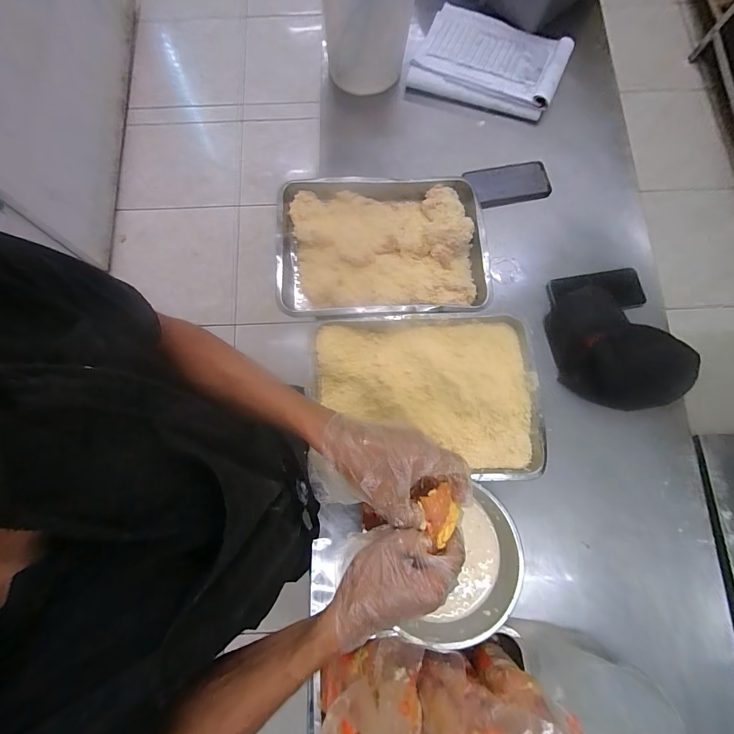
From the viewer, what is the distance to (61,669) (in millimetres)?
199

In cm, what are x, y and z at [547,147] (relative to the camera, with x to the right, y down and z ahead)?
(38.0, -46.6, 79.1)

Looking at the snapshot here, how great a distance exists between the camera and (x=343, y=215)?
0.711 meters

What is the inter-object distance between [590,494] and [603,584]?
0.448ft

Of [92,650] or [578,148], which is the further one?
[578,148]

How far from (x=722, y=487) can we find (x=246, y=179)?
205.2cm

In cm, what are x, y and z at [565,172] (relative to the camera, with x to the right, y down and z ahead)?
(41.7, -41.2, 78.9)

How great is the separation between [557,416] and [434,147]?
24.28 inches

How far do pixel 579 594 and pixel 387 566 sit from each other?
17.69 inches

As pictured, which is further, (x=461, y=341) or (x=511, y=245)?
(x=511, y=245)

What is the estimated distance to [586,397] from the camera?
64.8 centimetres

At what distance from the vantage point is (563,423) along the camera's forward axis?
65.2 centimetres

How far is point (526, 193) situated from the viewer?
0.757 meters

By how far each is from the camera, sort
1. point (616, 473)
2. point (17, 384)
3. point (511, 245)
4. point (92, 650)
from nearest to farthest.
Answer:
point (17, 384) < point (92, 650) < point (616, 473) < point (511, 245)

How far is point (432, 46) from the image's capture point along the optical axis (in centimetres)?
85.4

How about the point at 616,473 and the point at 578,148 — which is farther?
the point at 578,148

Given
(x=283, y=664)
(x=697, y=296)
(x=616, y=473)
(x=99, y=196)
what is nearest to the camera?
(x=283, y=664)

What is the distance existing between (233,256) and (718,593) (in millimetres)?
1890

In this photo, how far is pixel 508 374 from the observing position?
2.052ft

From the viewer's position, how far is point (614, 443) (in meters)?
0.639

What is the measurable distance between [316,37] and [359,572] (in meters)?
2.872

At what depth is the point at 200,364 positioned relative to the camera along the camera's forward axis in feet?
1.229

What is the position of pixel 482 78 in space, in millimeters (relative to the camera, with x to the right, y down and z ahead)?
(255, -649, 833)
